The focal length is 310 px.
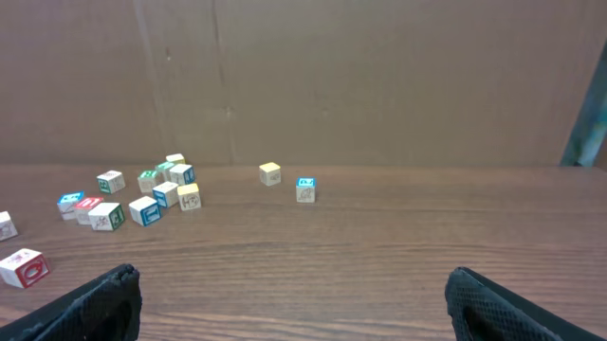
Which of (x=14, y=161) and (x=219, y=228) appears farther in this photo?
(x=14, y=161)

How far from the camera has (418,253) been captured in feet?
1.243

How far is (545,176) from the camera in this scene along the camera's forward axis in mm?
561

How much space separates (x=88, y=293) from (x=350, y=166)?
1.875 feet

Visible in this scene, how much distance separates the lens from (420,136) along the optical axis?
599 millimetres

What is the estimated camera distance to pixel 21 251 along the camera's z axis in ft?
1.172

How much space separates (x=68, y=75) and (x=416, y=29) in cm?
66.8

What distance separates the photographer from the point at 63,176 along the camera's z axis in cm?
60.8

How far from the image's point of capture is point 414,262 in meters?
0.363

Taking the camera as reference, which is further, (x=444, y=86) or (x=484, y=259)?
(x=444, y=86)

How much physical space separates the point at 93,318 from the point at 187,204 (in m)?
0.438

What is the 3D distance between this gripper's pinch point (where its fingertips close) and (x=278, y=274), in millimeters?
274

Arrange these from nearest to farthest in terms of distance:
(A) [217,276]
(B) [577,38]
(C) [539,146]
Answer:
(A) [217,276], (B) [577,38], (C) [539,146]

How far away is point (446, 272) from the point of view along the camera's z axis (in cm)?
34.7

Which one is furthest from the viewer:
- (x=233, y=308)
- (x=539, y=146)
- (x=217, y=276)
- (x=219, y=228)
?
(x=539, y=146)

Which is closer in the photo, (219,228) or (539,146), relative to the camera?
(219,228)

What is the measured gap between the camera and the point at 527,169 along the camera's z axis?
0.592 m

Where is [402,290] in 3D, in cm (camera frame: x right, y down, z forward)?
(10.8, 12.9, 32.6)

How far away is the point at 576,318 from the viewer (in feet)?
0.948

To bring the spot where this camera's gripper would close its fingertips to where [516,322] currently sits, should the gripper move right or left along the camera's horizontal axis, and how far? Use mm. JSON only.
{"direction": "right", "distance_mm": 47}

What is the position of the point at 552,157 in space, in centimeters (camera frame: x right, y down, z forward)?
(49.3, -2.3, 59.6)

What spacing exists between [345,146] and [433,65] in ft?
0.704

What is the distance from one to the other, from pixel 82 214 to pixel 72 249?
0.066 m

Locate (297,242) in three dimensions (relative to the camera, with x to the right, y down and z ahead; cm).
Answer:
(-0.5, 9.7, 40.6)

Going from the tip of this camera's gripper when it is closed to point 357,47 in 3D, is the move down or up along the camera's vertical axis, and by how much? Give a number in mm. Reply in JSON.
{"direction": "up", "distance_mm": 248}

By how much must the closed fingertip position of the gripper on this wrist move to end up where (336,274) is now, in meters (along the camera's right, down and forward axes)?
(0.041, 0.085, 0.256)

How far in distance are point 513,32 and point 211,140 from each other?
58.2 centimetres
